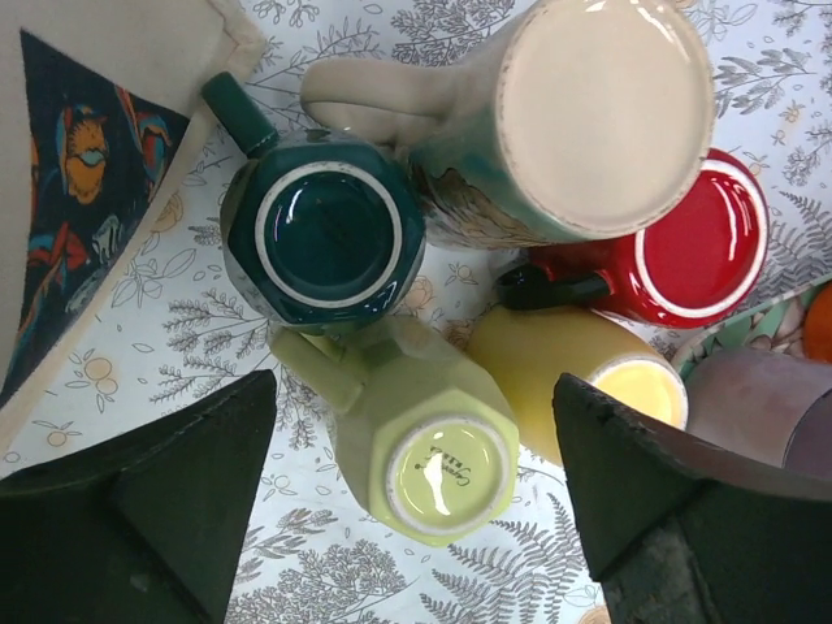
Is a leftward move in the image the correct choice for getting from the dark teal mug at 321,224 to the red mug at 680,273? No.
In a copy of this image mirrored top-to-bottom, is the dark teal mug at 321,224 to the right or left of the red mug at 680,273? Left.
